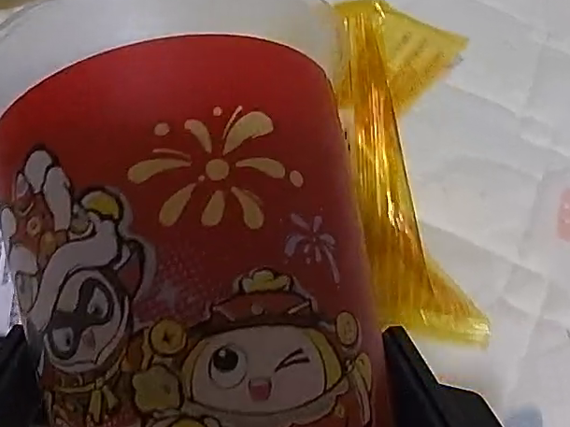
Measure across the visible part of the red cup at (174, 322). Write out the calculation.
Physical span ≈ 5.6 cm
Opposite edges: (36, 342), (370, 294)
Span in pixels = sqrt((370 - 36)^2 + (342 - 294)^2) = 337 px
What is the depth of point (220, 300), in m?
0.080
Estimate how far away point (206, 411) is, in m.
0.077
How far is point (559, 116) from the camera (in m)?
0.216
